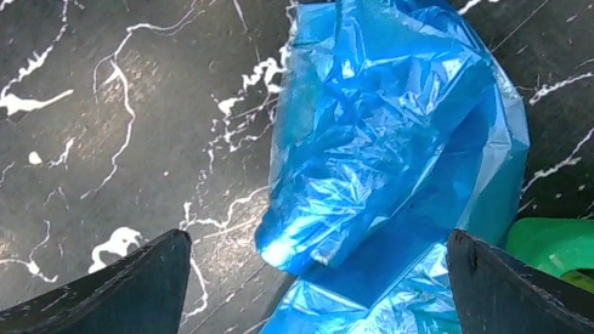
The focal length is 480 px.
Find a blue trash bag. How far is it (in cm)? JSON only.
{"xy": [400, 141], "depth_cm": 17.8}
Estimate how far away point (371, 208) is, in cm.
19.1
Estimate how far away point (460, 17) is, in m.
0.186
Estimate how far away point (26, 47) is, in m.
0.211
